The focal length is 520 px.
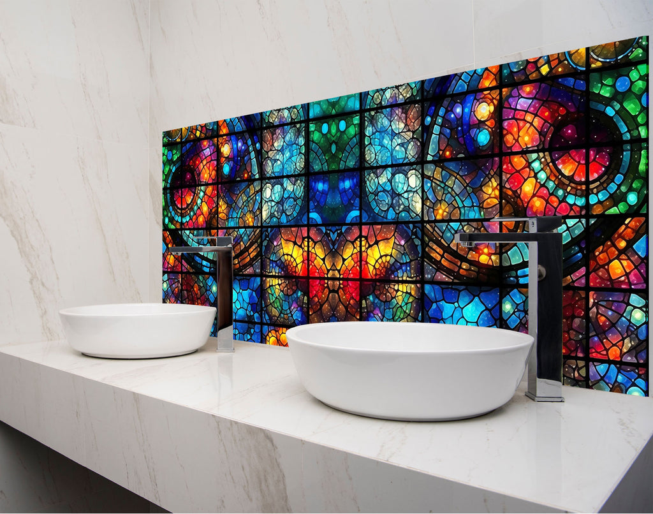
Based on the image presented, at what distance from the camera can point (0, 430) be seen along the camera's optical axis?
1.71 meters

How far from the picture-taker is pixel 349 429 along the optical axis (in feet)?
2.91

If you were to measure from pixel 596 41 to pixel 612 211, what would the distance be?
1.24 feet

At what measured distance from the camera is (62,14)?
1907mm

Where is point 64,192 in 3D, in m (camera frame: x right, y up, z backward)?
(-0.95, 0.23, -1.90)

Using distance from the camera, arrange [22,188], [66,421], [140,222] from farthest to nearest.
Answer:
[140,222] > [22,188] > [66,421]

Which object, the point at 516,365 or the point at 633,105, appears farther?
the point at 633,105

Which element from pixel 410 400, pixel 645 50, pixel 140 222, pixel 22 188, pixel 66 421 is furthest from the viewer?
pixel 140 222

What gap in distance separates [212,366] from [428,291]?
0.62 meters

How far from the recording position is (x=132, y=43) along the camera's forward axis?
212cm

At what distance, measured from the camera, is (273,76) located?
1727 mm

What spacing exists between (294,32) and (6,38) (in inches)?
38.3

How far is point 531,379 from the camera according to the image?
1.08 m

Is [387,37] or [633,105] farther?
[387,37]

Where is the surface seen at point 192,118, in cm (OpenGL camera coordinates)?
(-51, 53, -199)

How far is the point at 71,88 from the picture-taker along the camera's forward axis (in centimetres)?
193

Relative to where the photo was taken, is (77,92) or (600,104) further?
(77,92)

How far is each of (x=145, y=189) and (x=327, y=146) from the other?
0.92 metres

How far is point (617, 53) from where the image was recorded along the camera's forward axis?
3.72 ft

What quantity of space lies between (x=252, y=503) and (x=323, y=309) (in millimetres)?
755

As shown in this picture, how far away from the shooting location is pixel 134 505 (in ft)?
6.89

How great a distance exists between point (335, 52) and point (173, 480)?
1.23 meters

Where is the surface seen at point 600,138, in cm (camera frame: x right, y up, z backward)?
(61, 26, -116)
